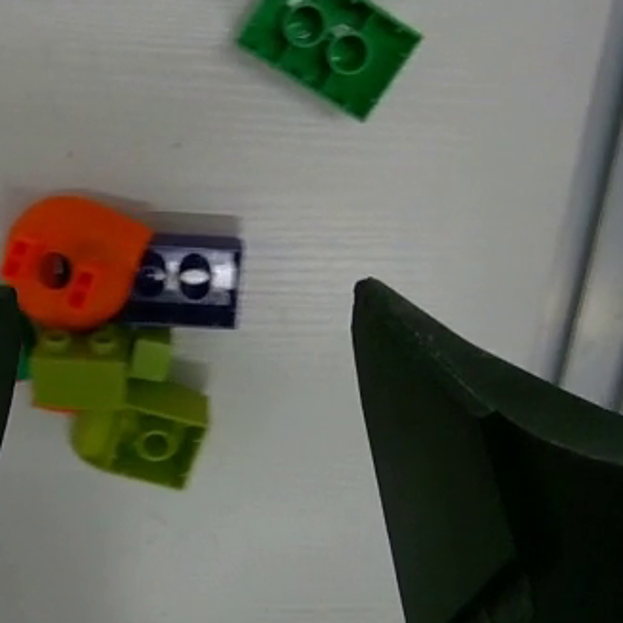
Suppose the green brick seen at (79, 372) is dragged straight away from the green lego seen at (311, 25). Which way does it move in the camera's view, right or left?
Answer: left
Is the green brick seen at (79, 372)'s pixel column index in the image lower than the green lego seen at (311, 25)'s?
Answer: yes
